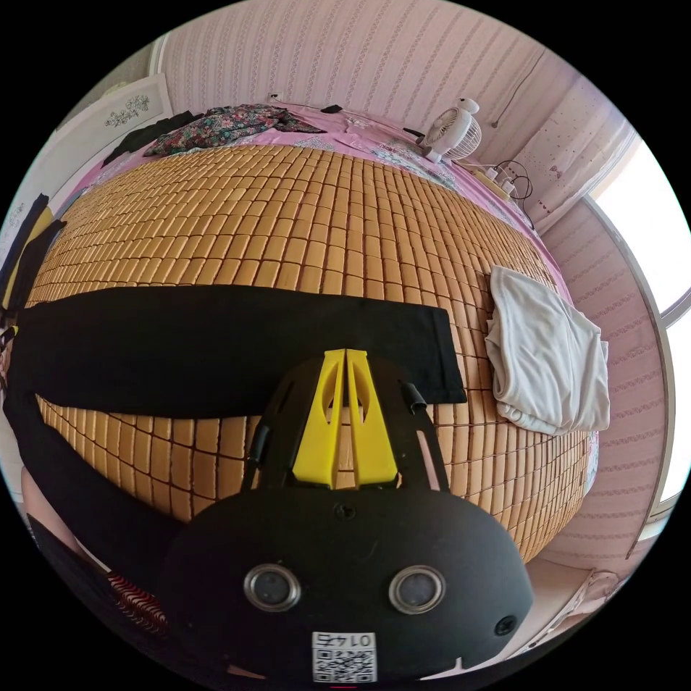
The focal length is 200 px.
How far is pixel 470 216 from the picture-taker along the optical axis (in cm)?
37.5

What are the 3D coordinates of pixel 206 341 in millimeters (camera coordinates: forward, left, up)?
(163, 130, 4)

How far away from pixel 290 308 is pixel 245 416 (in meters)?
0.109

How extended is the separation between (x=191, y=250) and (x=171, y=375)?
163 millimetres

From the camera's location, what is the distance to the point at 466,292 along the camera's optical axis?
263mm

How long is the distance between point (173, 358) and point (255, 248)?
6.02 inches

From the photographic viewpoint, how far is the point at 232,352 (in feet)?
0.543

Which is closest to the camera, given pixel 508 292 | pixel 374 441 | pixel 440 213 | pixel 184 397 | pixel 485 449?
pixel 374 441

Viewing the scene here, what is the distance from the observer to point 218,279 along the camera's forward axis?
0.191 metres

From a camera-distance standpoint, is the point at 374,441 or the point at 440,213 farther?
the point at 440,213

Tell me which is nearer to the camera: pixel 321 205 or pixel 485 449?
pixel 485 449

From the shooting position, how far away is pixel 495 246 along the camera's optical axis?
1.146 ft

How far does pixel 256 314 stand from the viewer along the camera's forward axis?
184 mm

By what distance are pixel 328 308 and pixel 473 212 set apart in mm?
501

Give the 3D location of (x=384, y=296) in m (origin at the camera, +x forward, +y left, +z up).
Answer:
(0.227, -0.045, 0.056)

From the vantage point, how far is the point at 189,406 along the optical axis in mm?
140

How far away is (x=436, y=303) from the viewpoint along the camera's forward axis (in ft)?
0.788

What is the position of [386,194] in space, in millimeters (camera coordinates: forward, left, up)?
(318, -77, 286)

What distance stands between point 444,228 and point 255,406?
41.0 centimetres

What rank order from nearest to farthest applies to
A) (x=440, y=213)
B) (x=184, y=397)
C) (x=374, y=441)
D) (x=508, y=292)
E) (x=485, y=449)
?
(x=374, y=441), (x=184, y=397), (x=485, y=449), (x=508, y=292), (x=440, y=213)

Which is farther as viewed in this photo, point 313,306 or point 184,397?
point 313,306

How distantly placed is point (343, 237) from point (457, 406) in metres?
0.249

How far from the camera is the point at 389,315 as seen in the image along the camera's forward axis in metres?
0.215
